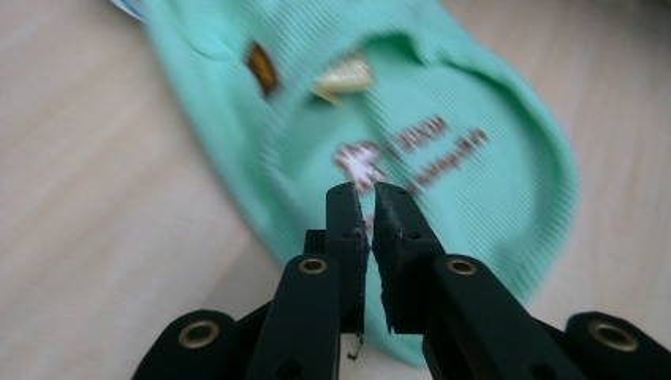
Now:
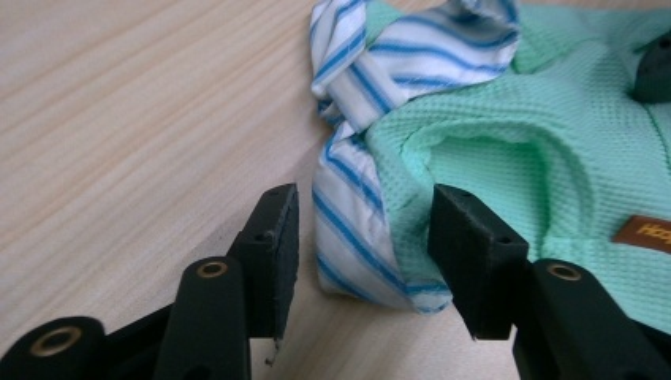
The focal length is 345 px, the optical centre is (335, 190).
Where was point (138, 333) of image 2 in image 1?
on the gripper
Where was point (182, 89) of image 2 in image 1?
[32, 107]
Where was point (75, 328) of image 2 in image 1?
on the gripper
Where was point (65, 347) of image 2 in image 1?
on the gripper
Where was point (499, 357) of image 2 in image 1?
hidden
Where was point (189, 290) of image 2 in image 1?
on the gripper
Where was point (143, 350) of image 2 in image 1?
on the gripper
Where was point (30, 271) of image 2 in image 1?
out of view
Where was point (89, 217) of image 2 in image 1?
out of view
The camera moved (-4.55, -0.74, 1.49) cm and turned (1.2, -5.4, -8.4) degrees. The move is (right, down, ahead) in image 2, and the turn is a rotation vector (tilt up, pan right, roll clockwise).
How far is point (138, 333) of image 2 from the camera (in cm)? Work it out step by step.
Same point in image 1: it moves with the camera, so can't triangulate
Depth by eye ≈ 6.2 cm
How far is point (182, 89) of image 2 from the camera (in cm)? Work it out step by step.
Same point in image 1: (32, 107)
Lens distortion: small
Corrected for the turn = (32, 107) rotated by (-1.2, 5.4, 8.4) degrees = (100, 82)
Shift in x = 100 - 182 = -82 px
Pixels from centre = 100 - 335 = -235 px
Depth = (focal length × move right - pixels from centre × move ahead) / shift = (345 × (-4.55) - (-235) × 1.49) / (-82) = (-1569.75 - (-350.15)) / (-82) = -1219.6 / (-82) = 14.9 cm
